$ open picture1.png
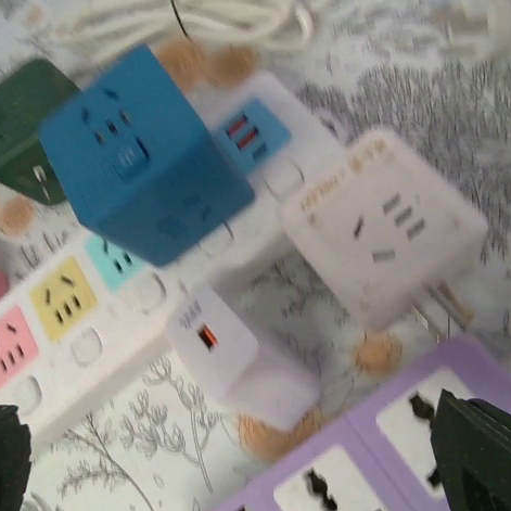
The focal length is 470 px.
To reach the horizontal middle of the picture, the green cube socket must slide right.
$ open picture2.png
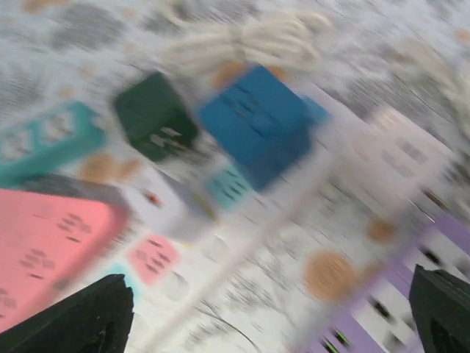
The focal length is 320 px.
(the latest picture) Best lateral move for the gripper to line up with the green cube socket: left.
